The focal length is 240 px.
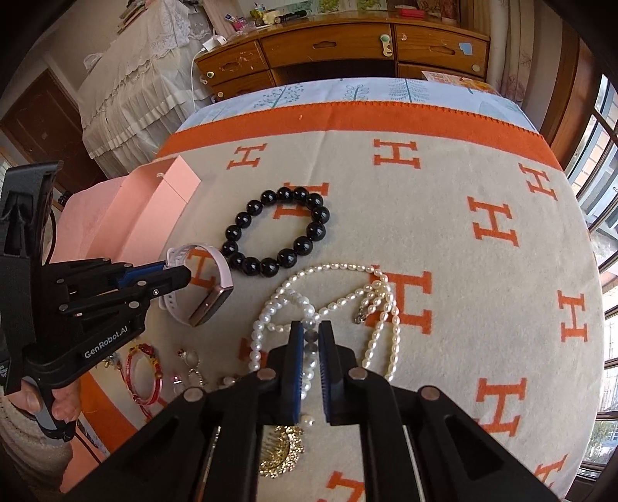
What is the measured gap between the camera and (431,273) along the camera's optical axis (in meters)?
0.153

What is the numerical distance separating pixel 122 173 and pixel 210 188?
202.8 centimetres

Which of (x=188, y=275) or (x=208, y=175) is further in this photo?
(x=208, y=175)

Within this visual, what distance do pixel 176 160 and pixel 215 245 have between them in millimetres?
119

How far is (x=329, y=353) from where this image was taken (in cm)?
9.4

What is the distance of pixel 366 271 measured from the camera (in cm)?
16.6

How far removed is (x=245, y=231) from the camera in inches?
8.24

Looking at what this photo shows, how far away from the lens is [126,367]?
0.581 ft

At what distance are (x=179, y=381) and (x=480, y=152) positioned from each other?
0.371 m

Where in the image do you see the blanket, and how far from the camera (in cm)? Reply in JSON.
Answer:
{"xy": [443, 216], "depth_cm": 16.8}

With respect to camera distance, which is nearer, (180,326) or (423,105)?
(180,326)

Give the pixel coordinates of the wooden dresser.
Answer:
[347,46]

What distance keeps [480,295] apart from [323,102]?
31.3 cm

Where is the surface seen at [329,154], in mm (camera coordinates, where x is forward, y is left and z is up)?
(225, -21, 116)

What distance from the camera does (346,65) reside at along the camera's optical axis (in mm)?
657

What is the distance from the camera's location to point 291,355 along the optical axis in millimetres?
93

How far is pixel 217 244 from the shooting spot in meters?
0.211

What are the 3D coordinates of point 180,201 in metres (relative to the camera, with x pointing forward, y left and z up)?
(0.242, 0.153, 0.077)

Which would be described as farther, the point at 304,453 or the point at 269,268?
the point at 269,268
